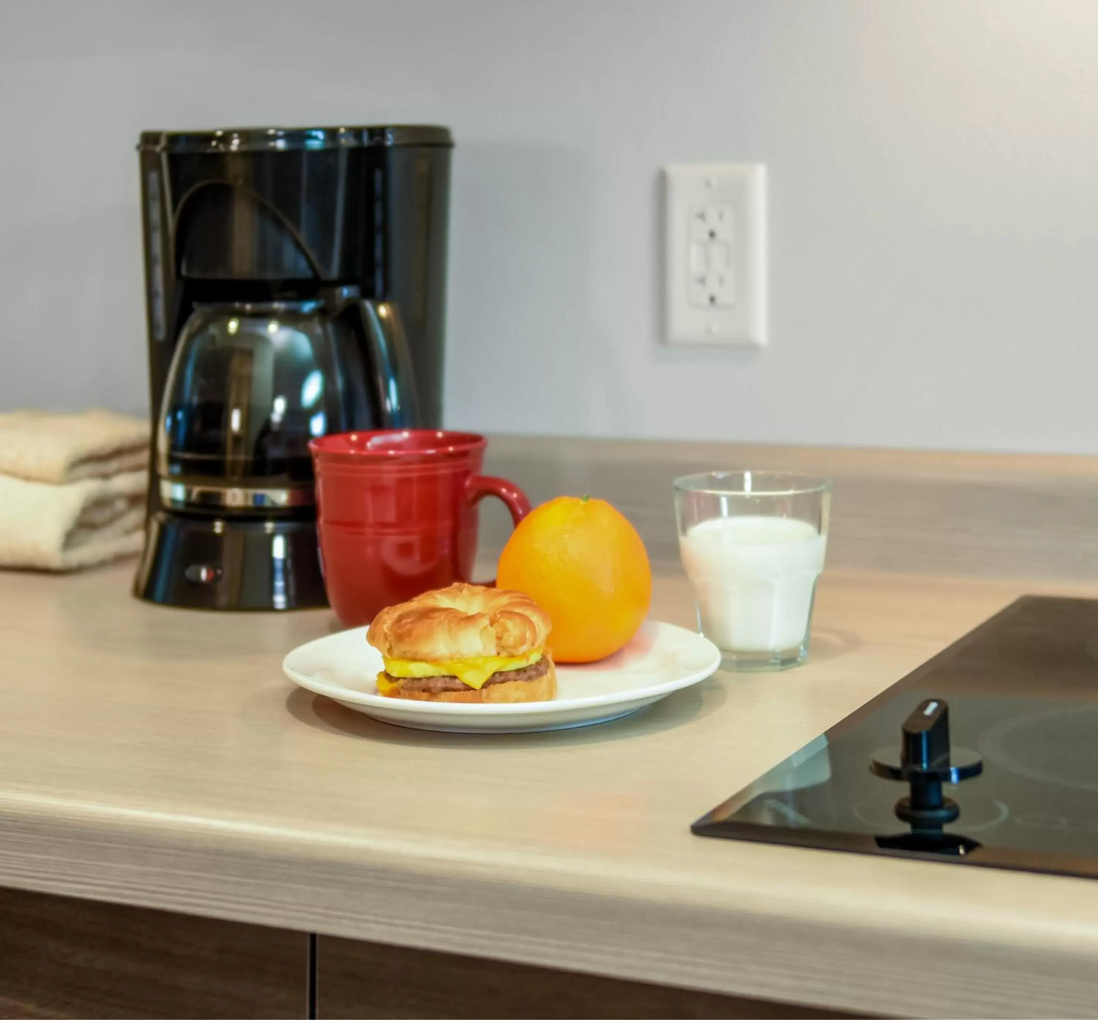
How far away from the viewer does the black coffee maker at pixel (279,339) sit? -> Looks like 130.3cm.
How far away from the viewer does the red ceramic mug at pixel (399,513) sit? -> Looks like 123.6cm.
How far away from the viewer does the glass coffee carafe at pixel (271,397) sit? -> Looks like 130.5cm.
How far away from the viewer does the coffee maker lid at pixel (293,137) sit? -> Looks like 129.7cm.
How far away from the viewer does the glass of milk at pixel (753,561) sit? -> Looks like 116.8cm.
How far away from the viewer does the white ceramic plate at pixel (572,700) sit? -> Looks like 105.1cm.
